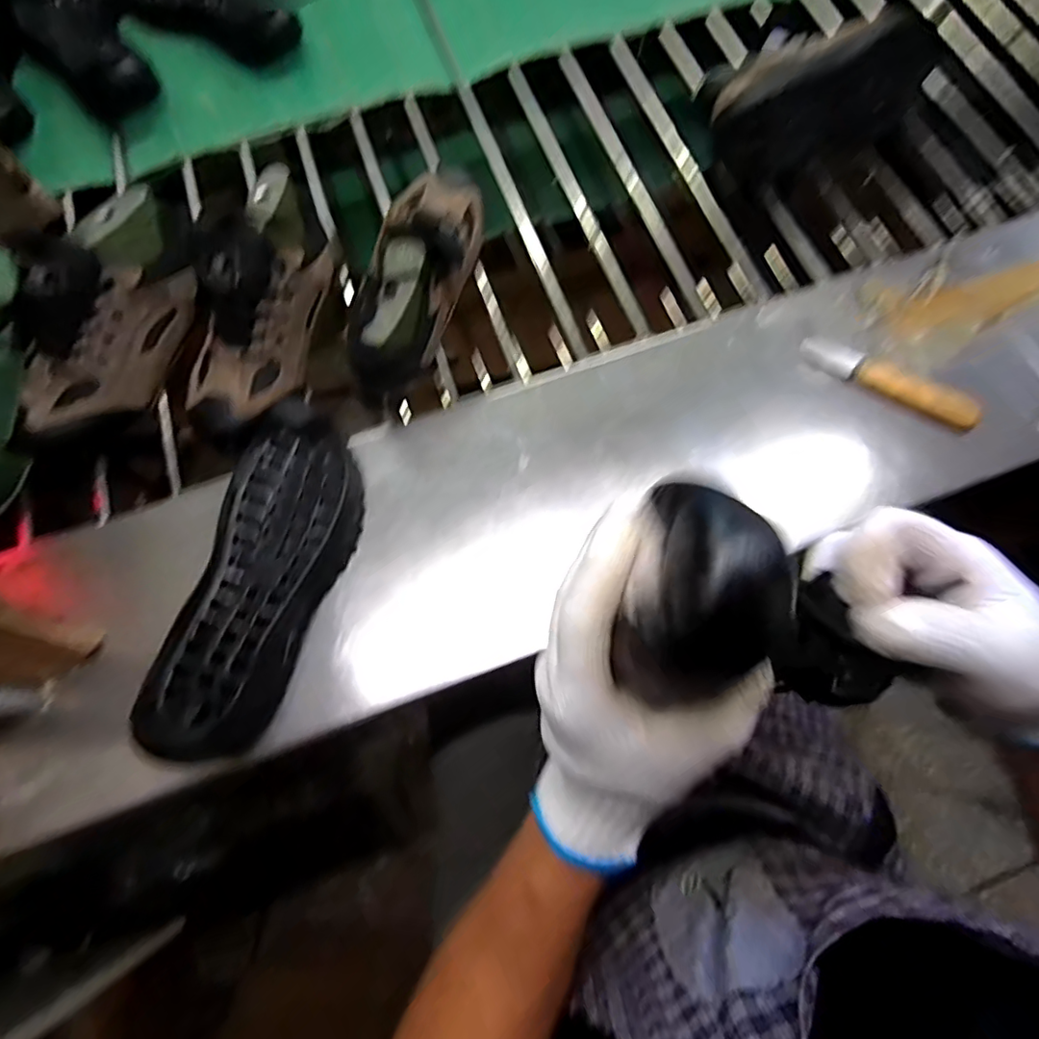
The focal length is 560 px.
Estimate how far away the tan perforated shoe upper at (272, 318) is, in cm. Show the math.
Edges: (268, 166), (248, 427)
Actual size across the view ≈ 24.2 cm
Size in the image = √((268 - 248)² + (427 - 166)²) = 262 px
Distance = focal length × actual size / size in the image = 560 × 24.2 / 262 = 51.7 cm
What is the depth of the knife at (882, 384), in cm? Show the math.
Edges: (802, 343), (981, 421)
Actual size across the view ≈ 18.3 cm
Size in the image = √((981 - 802)² + (421 - 343)²) = 195 px
Distance = focal length × actual size / size in the image = 560 × 18.3 / 195 = 52.6 cm
